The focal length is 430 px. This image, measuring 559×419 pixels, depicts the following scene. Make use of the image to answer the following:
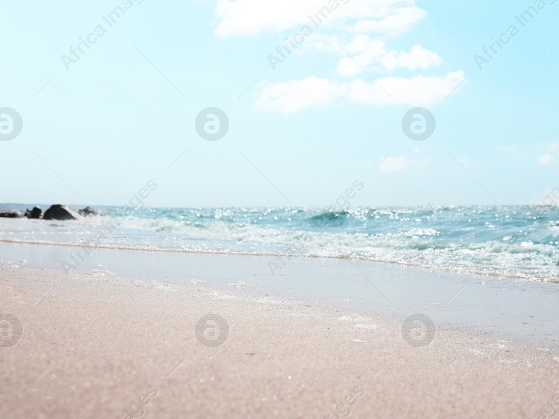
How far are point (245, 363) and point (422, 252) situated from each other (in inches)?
324

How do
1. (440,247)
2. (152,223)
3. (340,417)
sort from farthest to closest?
(152,223) > (440,247) > (340,417)

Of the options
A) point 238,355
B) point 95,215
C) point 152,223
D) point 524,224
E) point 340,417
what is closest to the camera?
point 340,417

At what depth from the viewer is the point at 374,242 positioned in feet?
38.7

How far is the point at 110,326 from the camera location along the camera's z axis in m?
2.84

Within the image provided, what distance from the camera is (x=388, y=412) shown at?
1.80 m

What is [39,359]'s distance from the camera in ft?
7.27

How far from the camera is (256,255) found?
27.9 ft

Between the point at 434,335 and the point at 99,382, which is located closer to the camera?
the point at 99,382

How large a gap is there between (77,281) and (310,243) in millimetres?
7713

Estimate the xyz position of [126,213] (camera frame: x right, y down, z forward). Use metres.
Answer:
(-14.23, 0.46, 41.76)

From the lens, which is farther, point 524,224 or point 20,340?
point 524,224

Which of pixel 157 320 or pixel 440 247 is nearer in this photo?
pixel 157 320

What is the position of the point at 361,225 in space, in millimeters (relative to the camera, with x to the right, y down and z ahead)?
(4025, 819, 20681)

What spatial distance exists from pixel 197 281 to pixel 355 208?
110ft

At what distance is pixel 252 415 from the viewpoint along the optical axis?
5.71ft

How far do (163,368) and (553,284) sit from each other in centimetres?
579

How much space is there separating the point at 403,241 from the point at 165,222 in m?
13.6

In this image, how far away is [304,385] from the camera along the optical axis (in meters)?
2.06

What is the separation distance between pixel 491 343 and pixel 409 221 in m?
18.3

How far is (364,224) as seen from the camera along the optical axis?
68.8 ft

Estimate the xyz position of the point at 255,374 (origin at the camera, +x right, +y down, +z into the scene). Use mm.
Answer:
(-115, 839, 2155)

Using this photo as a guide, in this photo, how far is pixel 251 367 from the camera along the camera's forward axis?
2.26 m
